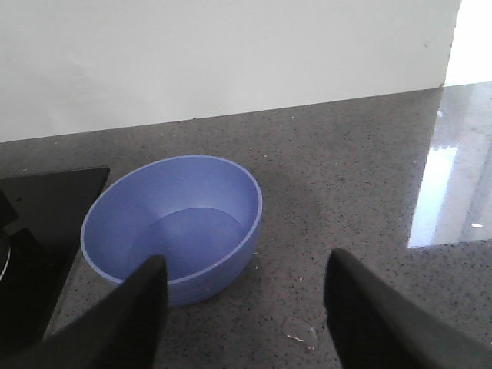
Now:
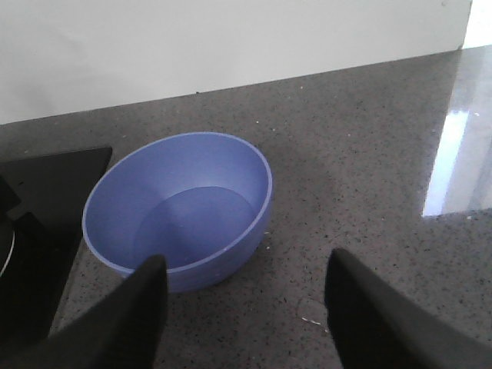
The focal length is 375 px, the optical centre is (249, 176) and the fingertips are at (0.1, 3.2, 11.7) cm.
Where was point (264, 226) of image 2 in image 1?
[254, 246]
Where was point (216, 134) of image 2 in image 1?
[211, 158]
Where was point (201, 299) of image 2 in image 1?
[190, 315]
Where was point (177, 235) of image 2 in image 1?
[171, 252]
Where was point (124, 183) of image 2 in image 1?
[122, 200]
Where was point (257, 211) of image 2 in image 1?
[247, 230]
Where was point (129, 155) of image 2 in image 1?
[128, 174]
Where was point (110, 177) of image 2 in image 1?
[109, 194]
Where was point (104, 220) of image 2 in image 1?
[101, 234]
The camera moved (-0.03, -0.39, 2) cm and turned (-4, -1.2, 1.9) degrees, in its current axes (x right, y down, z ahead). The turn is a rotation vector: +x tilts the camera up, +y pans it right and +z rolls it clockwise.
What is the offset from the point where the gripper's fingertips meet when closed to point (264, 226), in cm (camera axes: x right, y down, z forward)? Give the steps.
Same point in image 1: (254, 246)
Lens distortion: small
Without the rotation = (254, 246) rotated by (4, 1.2, -1.9) degrees = (264, 219)
Disparity in y = 219 − 226 = -7 px, too small to triangulate
Depth by eye ≈ 28.7 cm
Right of the camera = (x − centre x) × depth / focal length = (264 − 249) × 28.7 / 375 = 1.1 cm
Down from the camera = (y − centre y) × depth / focal length = (226 − 176) × 28.7 / 375 = 3.8 cm
From the fingertips = (right, down, depth) − fingertips = (1.1, 3.8, 28.7) − (0.1, 3.2, 11.7) = (1.0, 0.6, 17.0) cm
If I closed now, would that point be between the fingertips? no
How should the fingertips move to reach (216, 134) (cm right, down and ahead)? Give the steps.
Same point in image 1: (211, 158)
Lens distortion: small
Without the rotation = (211, 158) rotated by (4, 1.2, -1.9) degrees = (218, 133)
Disparity in x = 218 − 216 = 2 px, too small to triangulate
Depth by eye ≈ 34.0 cm
Right of the camera = (x − centre x) × depth / focal length = (216 − 249) × 34.0 / 375 = -3.0 cm
Down from the camera = (y − centre y) × depth / focal length = (134 − 176) × 34.0 / 375 = -3.8 cm
From the fingertips = (right, down, depth) − fingertips = (-3.0, -3.8, 34.0) − (0.1, 3.2, 11.7) = (-3.1, -7.0, 22.3) cm
If I closed now, would that point be between the fingertips? no
